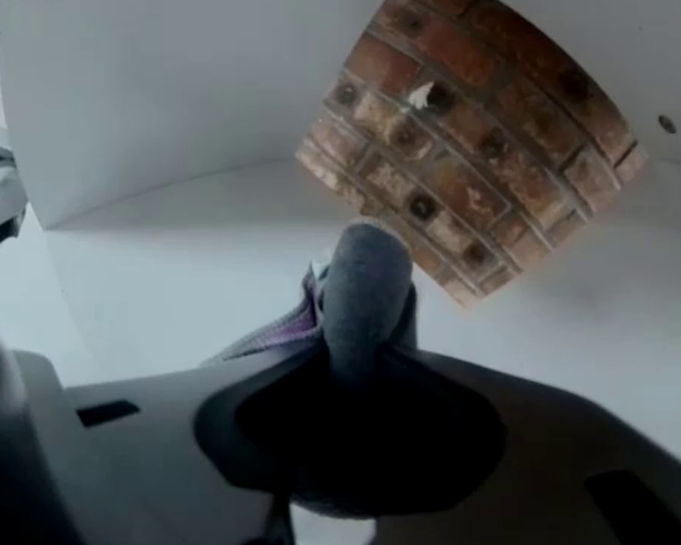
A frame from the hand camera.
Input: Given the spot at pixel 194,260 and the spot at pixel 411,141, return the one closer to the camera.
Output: the spot at pixel 194,260
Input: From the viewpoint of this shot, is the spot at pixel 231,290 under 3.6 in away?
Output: no
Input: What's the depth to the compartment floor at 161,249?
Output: around 4.5 in
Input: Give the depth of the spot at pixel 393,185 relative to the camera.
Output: around 11.0 in
